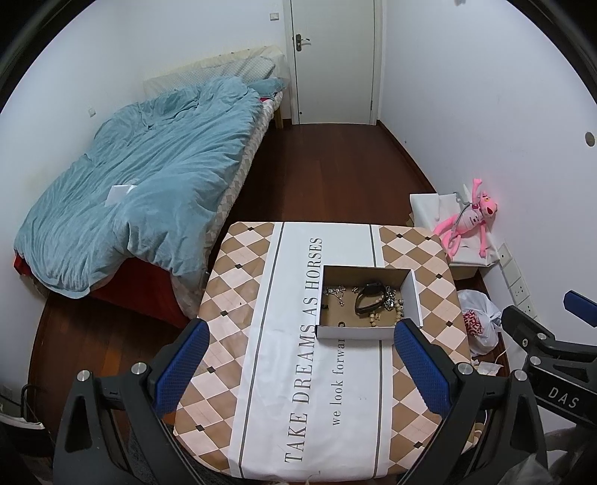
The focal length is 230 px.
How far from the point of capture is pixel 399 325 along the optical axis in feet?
0.346

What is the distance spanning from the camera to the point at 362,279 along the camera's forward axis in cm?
43.6

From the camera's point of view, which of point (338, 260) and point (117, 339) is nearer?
point (338, 260)

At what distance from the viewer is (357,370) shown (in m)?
0.355

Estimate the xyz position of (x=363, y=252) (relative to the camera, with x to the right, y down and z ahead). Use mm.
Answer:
(150, -3, 519)

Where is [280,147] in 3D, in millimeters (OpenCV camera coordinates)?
(-167, -929, 1846)

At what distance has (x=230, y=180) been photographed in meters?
0.707

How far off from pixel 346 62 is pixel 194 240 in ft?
7.422

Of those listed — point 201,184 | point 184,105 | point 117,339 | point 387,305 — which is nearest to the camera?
point 387,305

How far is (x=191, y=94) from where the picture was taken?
1.355 m

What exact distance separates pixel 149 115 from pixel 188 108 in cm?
40.7

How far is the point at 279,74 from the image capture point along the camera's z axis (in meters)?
1.601

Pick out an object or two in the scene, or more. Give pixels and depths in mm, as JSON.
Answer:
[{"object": "table", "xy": [261, 373], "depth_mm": 361}, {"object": "blue-quilted bed", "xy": [142, 194], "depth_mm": 449}]

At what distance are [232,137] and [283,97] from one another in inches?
65.81

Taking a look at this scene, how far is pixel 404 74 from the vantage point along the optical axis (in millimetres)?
1258

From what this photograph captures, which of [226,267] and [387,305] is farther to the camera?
[226,267]

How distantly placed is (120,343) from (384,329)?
1.135 m

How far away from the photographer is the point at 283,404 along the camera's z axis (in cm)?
32.4
